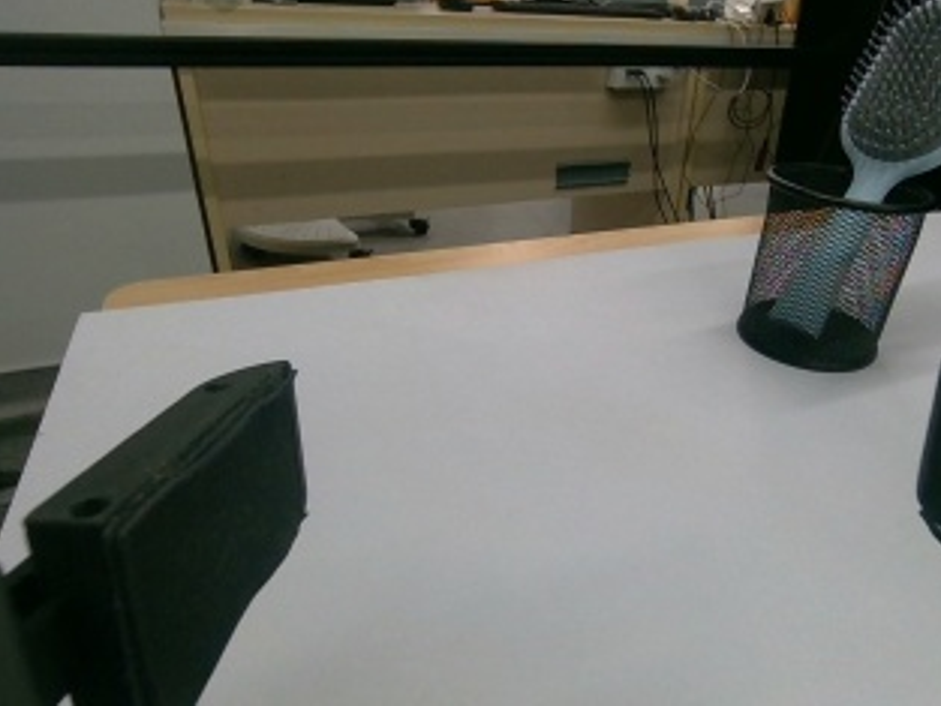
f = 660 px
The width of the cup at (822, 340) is 0.076 m.
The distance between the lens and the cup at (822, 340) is 0.365 m.
